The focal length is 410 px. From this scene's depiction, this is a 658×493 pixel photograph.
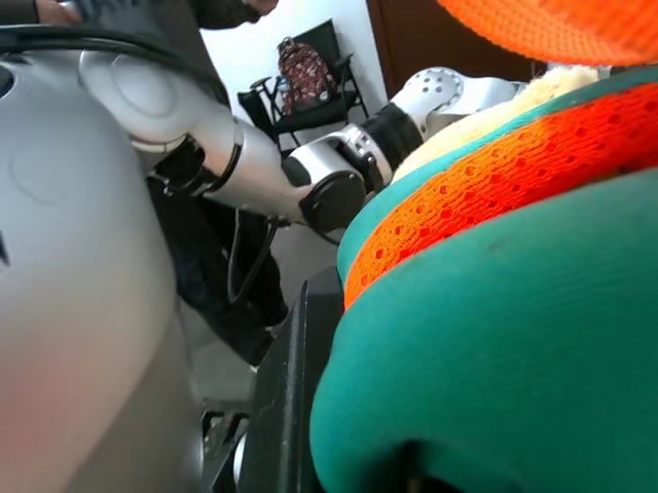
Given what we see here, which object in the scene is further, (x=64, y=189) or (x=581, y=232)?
(x=64, y=189)

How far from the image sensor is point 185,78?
24.1 cm

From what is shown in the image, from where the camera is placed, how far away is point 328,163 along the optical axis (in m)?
0.327

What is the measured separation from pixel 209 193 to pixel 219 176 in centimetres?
1.5

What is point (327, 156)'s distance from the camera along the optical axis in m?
0.333

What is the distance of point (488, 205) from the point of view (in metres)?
0.062

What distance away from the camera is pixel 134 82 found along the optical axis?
0.214 meters

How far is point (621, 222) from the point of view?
0.163 feet

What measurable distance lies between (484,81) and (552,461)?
0.363 metres

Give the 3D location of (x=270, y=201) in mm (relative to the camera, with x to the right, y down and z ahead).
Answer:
(-41, -34, 311)

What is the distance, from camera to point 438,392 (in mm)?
53

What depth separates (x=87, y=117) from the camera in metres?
0.190

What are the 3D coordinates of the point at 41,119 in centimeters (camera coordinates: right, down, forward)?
(-12.0, -5.4, 17.0)

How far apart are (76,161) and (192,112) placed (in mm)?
87

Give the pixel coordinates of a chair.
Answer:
[327, 115]

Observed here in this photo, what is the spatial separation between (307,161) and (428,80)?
13.6cm

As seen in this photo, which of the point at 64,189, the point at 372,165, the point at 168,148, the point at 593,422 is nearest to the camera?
the point at 593,422
